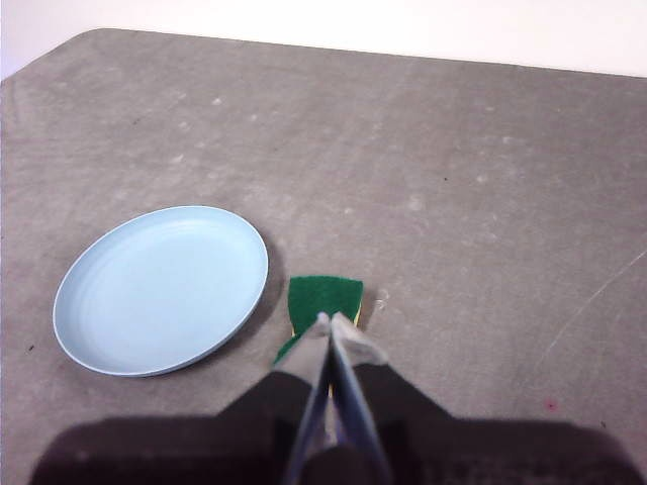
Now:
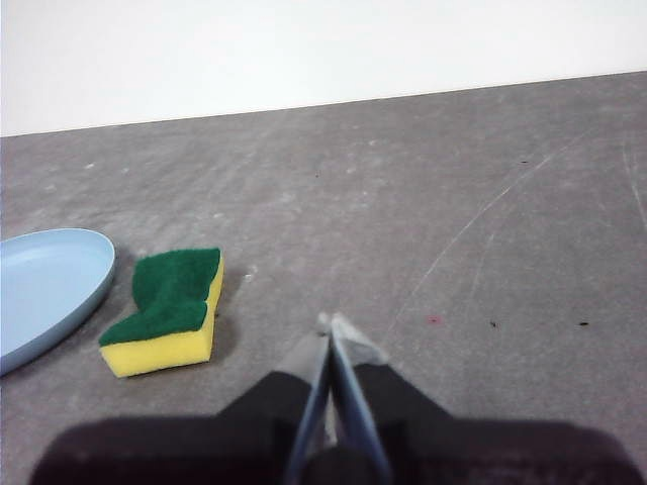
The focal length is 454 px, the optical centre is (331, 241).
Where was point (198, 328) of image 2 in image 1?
hidden
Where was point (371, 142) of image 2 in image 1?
[505, 139]
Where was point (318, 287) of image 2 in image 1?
[446, 334]
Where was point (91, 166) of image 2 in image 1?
[218, 102]
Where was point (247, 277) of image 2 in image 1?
[379, 302]
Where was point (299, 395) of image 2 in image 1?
on the gripper
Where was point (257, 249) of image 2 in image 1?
[387, 268]
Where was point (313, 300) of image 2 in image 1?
[441, 349]
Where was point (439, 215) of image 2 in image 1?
[569, 272]
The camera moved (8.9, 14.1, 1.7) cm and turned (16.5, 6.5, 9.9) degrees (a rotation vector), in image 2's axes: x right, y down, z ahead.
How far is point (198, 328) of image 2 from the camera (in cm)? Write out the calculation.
In image 1: hidden, so can't triangulate
Depth by eye ≈ 28.8 cm
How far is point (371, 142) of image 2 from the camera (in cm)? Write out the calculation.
In image 1: (505, 139)
Lens distortion: small
Without the rotation = (505, 139) rotated by (-16.5, -6.5, -9.9) degrees = (436, 250)
Shift in y = 250 - 142 = 108 px
Pixels from centre = 250 - 241 = 9 px
Depth = (focal length · move down - pixels from centre · move ahead) / shift = (454 · 14.1 - 9 · 1.7) / 108 = (6401.4 - 15.3) / 108 = 6386.1 / 108 = 59.1 cm
